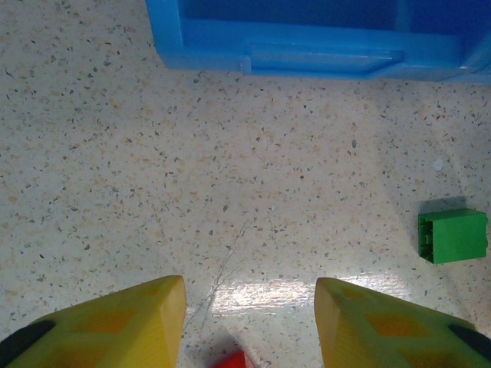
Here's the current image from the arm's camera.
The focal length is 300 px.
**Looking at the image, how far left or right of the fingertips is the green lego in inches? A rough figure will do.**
right by 5

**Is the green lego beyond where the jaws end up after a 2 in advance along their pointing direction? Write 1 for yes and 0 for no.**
1

